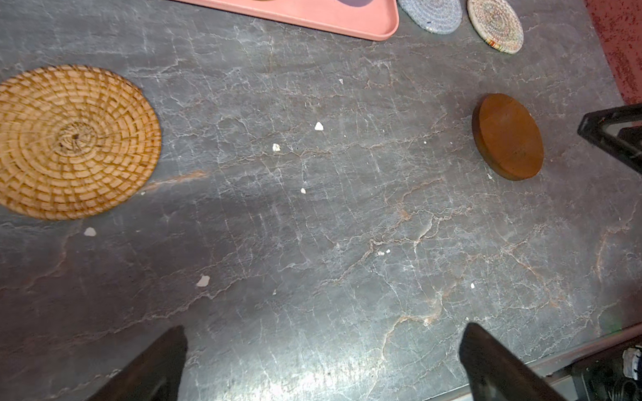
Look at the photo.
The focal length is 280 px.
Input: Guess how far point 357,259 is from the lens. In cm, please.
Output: About 25.3 centimetres.
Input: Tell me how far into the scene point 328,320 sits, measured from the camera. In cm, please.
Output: Roughly 23.4 centimetres from the viewpoint.
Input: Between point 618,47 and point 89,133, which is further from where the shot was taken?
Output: Looks like point 618,47.
